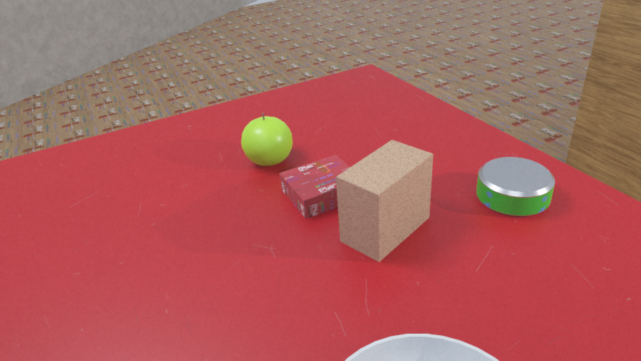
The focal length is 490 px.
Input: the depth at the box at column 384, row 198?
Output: 481 millimeters
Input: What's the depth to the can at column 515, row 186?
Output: 556 millimeters
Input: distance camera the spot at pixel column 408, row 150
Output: 537 millimeters
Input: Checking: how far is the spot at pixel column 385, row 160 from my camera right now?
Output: 522 millimeters
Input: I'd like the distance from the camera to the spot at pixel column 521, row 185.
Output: 557 millimeters
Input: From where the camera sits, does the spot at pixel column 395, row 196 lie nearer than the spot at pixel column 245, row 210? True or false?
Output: true
